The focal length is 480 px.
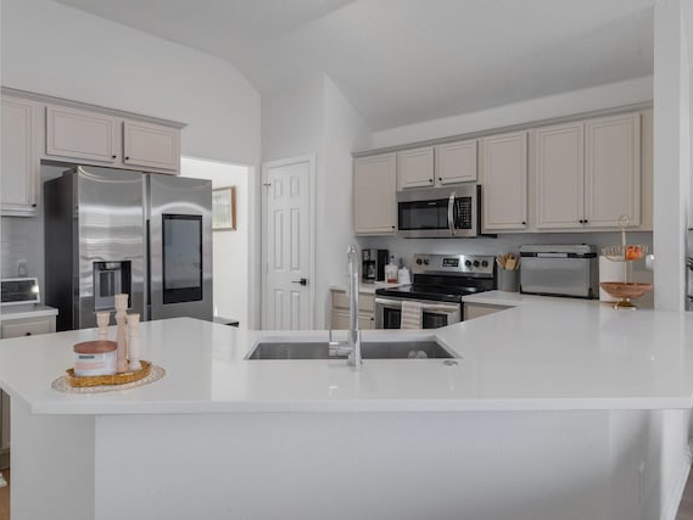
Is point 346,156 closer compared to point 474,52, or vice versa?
point 474,52

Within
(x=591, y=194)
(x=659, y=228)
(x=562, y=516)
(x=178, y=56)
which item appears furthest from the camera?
(x=178, y=56)

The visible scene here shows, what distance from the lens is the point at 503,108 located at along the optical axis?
13.7 ft

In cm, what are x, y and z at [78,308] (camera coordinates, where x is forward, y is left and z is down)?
(296, 167, 30)

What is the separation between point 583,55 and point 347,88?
6.62ft

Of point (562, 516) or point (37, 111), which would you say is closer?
point (562, 516)

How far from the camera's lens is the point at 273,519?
1.35m

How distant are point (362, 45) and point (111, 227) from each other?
2470mm

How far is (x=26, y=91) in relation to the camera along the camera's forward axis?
9.86 feet

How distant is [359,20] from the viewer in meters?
3.81

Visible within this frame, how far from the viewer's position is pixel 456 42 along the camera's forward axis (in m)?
3.70

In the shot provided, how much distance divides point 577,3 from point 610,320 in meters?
2.11

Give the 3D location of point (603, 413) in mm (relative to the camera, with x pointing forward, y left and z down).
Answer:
(1395, -739, 441)

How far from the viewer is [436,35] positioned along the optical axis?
3713mm

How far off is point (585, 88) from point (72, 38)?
3934mm

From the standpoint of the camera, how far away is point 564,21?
10.7ft

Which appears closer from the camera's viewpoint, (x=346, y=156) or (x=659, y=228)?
(x=659, y=228)

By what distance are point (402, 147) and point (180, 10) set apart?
215cm

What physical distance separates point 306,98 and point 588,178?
2.59m

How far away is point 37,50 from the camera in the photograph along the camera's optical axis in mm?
3440

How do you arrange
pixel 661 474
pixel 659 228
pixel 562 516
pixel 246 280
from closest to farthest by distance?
pixel 562 516 < pixel 661 474 < pixel 659 228 < pixel 246 280

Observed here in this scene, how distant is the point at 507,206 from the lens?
3.83 metres

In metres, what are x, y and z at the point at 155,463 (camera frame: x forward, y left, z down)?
(1.30, 0.52, 0.55)
